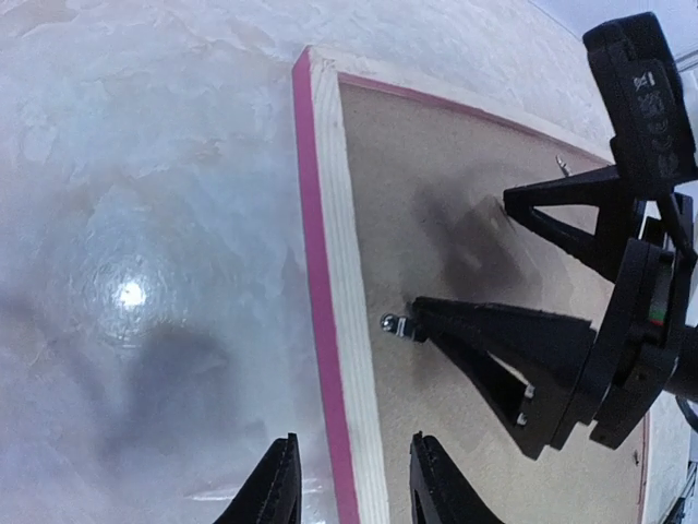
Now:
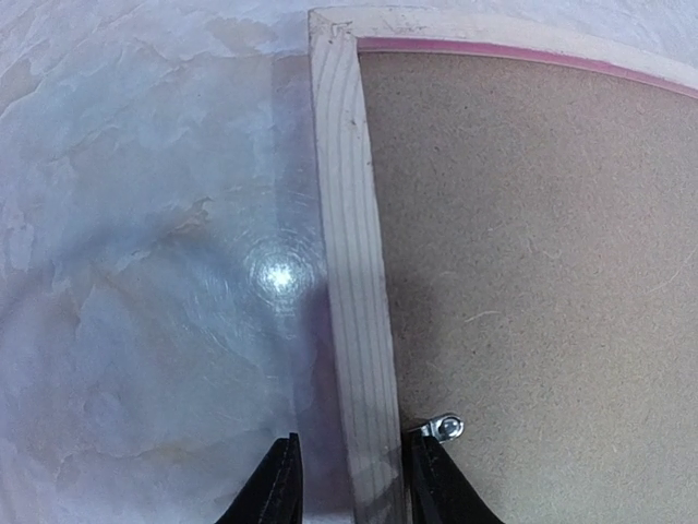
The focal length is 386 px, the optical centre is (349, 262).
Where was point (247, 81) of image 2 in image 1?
[253, 69]
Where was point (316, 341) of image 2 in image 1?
[287, 247]
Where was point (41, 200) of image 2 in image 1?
[69, 109]
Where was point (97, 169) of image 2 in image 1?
[129, 98]
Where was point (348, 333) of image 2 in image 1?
[311, 241]
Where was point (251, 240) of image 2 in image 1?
[248, 173]
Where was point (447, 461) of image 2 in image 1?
on the gripper
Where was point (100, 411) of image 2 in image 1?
[100, 291]
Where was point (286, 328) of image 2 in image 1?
[267, 235]
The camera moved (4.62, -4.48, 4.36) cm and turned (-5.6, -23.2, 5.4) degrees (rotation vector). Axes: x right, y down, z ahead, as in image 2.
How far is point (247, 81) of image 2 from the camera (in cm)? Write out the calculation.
In image 1: (253, 69)
Lens distortion: too large to triangulate
Depth by eye ~ 11.8 cm
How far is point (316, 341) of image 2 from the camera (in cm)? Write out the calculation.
In image 1: (287, 247)
Lens distortion: small
With the camera's turn undone = (287, 247) rotated by (5.6, 23.2, -5.4) degrees = (443, 206)
Disparity in y = 206 - 341 = -135 px
Pixels from centre = 206 - 262 = -56 px
Depth = (focal length * move down - pixels from centre * move ahead) / disparity = (386 * (-4.48) - (-56) * 4.36) / (-135) = (-1729.28 - (-244.16)) / (-135) = -1485.12 / (-135) = 11.0 cm
